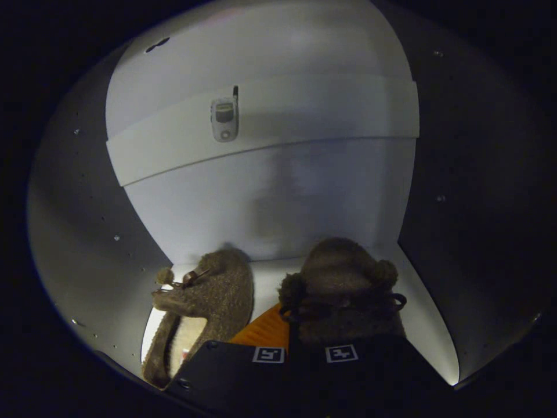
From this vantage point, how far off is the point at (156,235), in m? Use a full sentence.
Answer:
From the viewpoint of this photo, the point at (156,235) is 0.253 m away.
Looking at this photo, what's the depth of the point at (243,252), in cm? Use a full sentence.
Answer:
The point at (243,252) appears at a camera distance of 26.3 cm.
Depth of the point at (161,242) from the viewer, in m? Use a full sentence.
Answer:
Looking through the camera, the point at (161,242) is about 0.262 m away.
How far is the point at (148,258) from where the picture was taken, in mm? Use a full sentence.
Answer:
The camera sees the point at (148,258) at a depth of 234 mm.
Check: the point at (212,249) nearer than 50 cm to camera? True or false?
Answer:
True.
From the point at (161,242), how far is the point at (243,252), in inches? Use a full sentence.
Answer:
The distance separating the point at (161,242) and the point at (243,252) is roughly 5.6 in.
